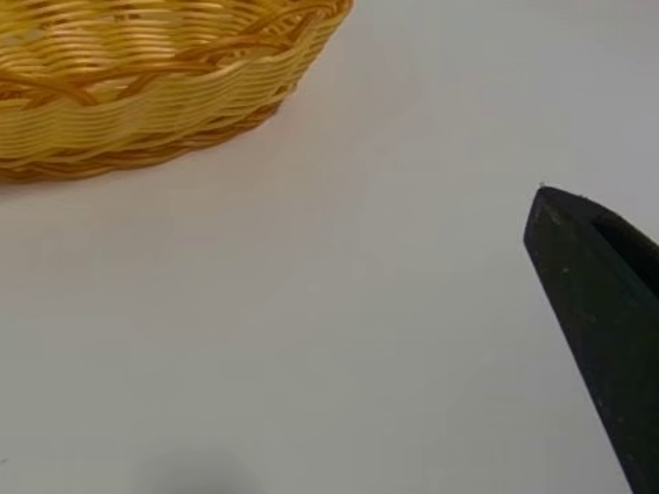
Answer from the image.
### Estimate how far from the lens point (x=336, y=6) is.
29.8 centimeters or so.

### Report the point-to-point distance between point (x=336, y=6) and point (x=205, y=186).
7.3 centimeters or so.

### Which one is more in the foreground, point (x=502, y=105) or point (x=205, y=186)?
Point (x=205, y=186) sits closer.

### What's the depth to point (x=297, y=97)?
Roughly 33.4 centimeters.

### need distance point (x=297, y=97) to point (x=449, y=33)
About 7.7 centimeters.

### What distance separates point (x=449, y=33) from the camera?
37.3 centimeters from the camera.

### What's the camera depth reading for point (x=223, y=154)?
Its depth is about 30.6 centimeters.

